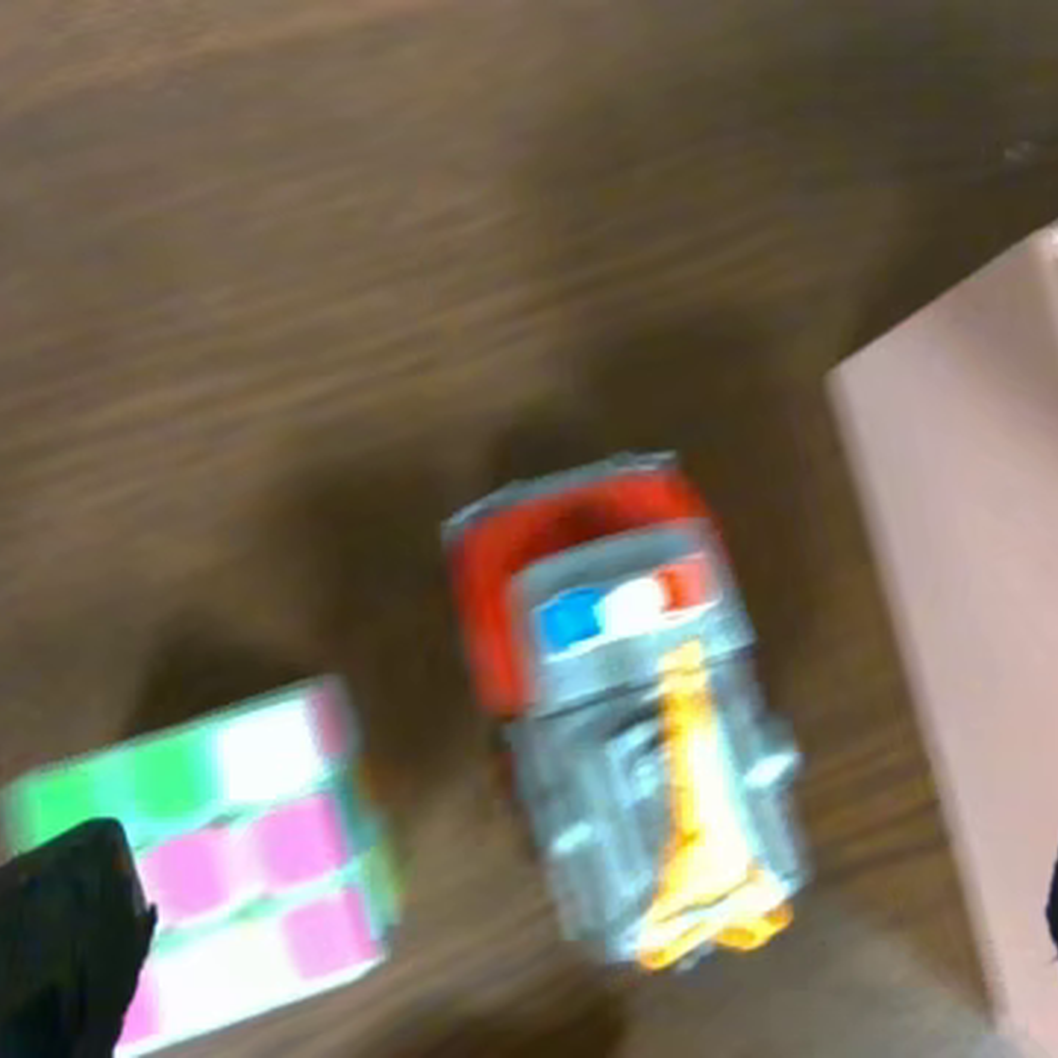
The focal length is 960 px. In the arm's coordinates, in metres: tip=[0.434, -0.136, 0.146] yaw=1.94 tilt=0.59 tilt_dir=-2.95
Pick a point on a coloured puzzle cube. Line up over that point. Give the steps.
Coloured puzzle cube: at (230, 792)
Spot straight below the gripper: (547, 762)
Offset right in the picture ≈ -0.060 m
Offset up in the picture ≈ -0.007 m
Picture right, in the arm's axes = (cos(yaw), sin(yaw)) = (cos(1.94), sin(1.94)) = (-0.361, 0.933)
Picture up, in the arm's axes = (-sin(yaw), cos(yaw)) = (-0.933, -0.361)
Move = offset right * picture right + offset up * picture up = -0.060 * (-0.361, 0.933) + (-0.007) * (-0.933, -0.361) = (0.028, -0.053) m
Goal = tip + move = (0.434, -0.136) + (0.028, -0.053) = (0.462, -0.189) m
Distance to move = sqrt(0.028^2 + (-0.053)^2) = 0.060 m
Lined up before moving (within 0.02 m)? 0.060 >= 0.02, so no
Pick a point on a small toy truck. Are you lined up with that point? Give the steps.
Small toy truck: at (653, 762)
Spot straight below the gripper: (547, 762)
Offset right in the picture ≈ 0.020 m
Offset up in the picture ≈ 0.001 m
Picture right, in the arm's axes = (cos(yaw), sin(yaw)) = (cos(1.94), sin(1.94)) = (-0.361, 0.933)
Picture up, in the arm's axes = (-sin(yaw), cos(yaw)) = (-0.933, -0.361)
Move = offset right * picture right + offset up * picture up = 0.020 * (-0.361, 0.933) + 0.001 * (-0.933, -0.361) = (-0.008, 0.018) m
Goal = tip + move = (0.434, -0.136) + (-0.008, 0.018) = (0.426, -0.118) m
Distance to move = sqrt((-0.008)^2 + 0.018^2) = 0.01970 m
Lined up (within 0.02 m)? 0.01970 < 0.02, so yes
